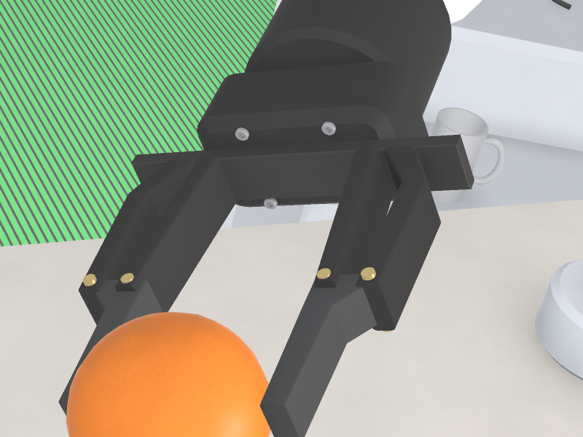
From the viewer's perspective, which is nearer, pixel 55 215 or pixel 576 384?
pixel 576 384

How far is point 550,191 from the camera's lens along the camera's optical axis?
2.199m

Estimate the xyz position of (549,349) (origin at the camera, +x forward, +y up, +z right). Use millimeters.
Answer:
(838, -70, 138)

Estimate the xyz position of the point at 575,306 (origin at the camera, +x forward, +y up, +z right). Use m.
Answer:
(0.824, -0.047, 0.150)

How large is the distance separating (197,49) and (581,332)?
2.179 meters

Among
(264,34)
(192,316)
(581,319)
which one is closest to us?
(192,316)

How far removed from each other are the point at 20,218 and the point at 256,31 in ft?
2.809

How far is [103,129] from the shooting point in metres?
2.628

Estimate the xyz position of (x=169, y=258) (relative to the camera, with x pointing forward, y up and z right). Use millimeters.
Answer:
(538, -14, -42)

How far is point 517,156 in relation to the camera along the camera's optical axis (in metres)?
2.258

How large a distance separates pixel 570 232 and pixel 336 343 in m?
0.496

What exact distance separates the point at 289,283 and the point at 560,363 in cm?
15.1

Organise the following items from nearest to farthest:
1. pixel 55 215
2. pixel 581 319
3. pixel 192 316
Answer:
pixel 192 316 < pixel 581 319 < pixel 55 215

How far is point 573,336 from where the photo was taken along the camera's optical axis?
822 millimetres

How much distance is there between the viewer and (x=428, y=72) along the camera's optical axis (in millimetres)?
589

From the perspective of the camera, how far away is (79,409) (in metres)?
0.456

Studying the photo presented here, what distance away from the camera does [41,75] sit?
2.726 metres

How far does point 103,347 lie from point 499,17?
1544 mm

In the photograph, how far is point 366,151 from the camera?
0.536 m

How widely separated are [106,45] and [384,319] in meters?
2.430

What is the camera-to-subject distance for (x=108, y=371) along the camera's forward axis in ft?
1.487

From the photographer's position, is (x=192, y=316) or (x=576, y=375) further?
(x=576, y=375)
